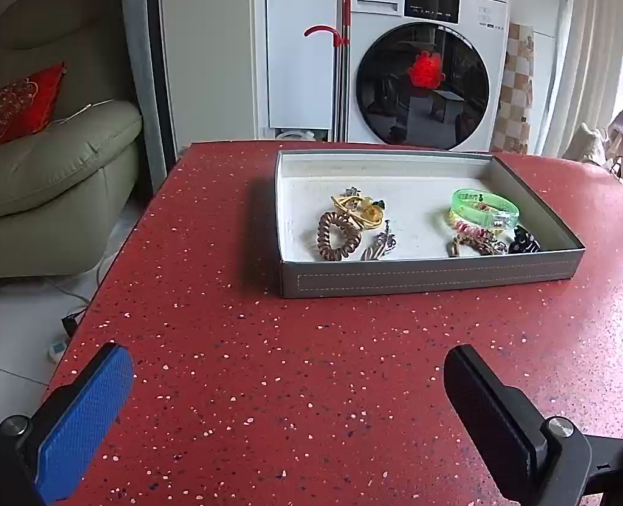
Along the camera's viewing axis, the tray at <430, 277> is 28.4 cm out.
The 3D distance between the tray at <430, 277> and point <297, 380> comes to 13.0 cm.
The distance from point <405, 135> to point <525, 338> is 115.7 cm.
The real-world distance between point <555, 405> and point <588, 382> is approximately 4.3 cm.
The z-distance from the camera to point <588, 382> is 21.4 cm.
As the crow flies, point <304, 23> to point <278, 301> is 112.9 cm.
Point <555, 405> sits 20.4 cm from the camera.
